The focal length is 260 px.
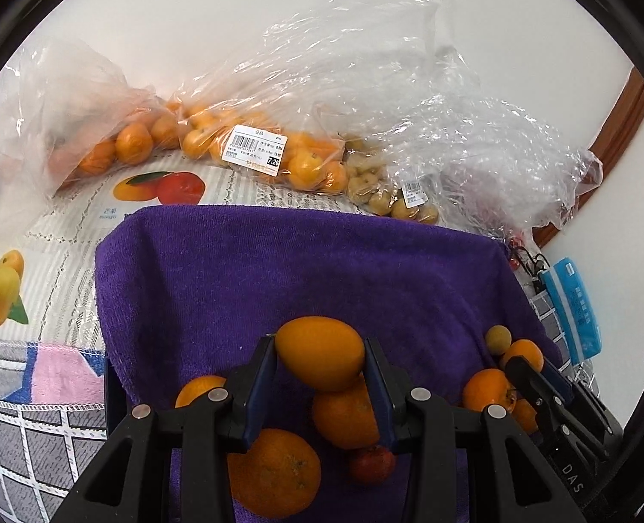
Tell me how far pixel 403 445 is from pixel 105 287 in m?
0.14

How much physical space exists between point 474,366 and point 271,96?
0.29 metres

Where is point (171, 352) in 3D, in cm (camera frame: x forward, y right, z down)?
(11.3, -7.7, 4.6)

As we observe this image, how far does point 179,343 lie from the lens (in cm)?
12.0

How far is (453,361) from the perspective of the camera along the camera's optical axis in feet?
0.56

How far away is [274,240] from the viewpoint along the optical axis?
0.532 ft

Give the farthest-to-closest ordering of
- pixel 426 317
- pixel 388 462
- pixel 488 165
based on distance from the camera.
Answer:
1. pixel 488 165
2. pixel 426 317
3. pixel 388 462

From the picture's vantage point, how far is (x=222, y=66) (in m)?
0.18

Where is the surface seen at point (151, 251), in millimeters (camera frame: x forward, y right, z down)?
(123, -93, -7)

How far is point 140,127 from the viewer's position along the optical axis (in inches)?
7.17

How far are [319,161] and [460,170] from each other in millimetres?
139

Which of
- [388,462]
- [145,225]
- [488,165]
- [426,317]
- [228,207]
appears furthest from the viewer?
[488,165]

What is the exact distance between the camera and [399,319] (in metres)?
0.18

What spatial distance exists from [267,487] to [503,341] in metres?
0.21

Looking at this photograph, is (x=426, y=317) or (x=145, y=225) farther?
(x=426, y=317)

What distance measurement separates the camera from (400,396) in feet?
0.24

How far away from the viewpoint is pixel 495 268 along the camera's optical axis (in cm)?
23.5

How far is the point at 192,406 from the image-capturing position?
0.06 meters

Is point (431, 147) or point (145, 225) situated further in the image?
point (431, 147)

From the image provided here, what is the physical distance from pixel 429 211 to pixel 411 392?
0.728ft

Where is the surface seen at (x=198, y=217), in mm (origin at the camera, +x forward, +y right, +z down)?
(137, -70, -26)

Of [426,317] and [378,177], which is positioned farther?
[378,177]

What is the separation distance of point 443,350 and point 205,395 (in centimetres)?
16.7
